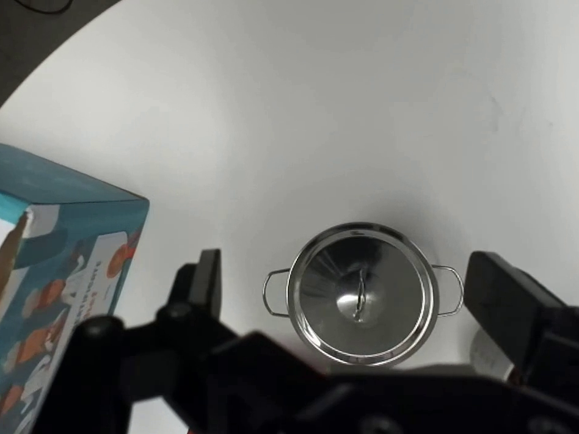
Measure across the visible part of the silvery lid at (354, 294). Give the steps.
True size ≈ 10.0 cm
Opposite edges: (286, 294), (438, 294)
Apparent size = 438 - 286 = 152 px
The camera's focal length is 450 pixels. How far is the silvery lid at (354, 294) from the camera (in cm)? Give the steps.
Depth = focal length * true size / apparent size = 450 * 10.0 / 152 = 29.6 cm
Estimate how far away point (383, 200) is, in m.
0.36
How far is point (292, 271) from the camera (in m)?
0.31
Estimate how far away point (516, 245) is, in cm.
35.0
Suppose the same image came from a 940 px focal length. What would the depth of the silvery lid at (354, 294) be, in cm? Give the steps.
Depth = focal length * true size / apparent size = 940 * 10.0 / 152 = 61.8 cm
